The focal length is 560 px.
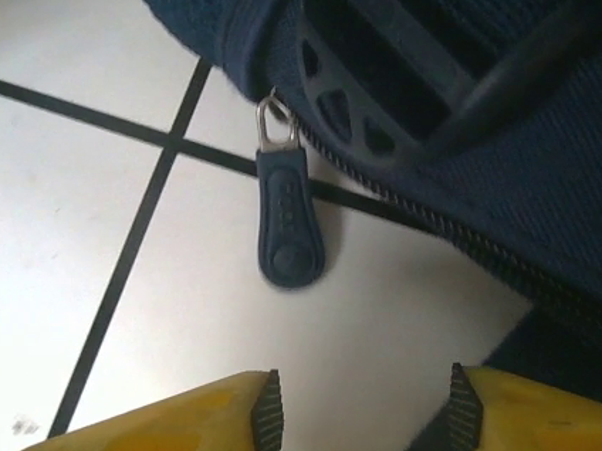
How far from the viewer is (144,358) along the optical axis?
0.126m

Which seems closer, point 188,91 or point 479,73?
point 479,73

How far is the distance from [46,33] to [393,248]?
104mm

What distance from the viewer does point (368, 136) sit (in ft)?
0.244

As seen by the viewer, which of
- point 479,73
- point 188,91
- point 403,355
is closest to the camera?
point 479,73

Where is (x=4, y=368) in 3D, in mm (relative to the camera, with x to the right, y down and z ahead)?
(-66, 32, 133)

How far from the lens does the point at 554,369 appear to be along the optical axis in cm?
10.6

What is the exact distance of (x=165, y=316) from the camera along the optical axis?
126 millimetres

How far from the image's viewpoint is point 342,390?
0.115 meters

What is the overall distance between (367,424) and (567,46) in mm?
83

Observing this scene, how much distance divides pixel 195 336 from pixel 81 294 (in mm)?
29

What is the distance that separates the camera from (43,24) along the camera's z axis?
0.147 m

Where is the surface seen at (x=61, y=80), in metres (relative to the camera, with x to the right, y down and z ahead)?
(-0.059, -0.036, 0.143)

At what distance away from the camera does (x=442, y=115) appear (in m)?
0.067

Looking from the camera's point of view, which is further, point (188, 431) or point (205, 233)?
point (205, 233)

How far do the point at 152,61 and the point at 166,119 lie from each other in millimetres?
16

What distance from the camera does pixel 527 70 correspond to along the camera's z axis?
0.199 feet

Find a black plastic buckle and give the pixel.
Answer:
(439, 33)
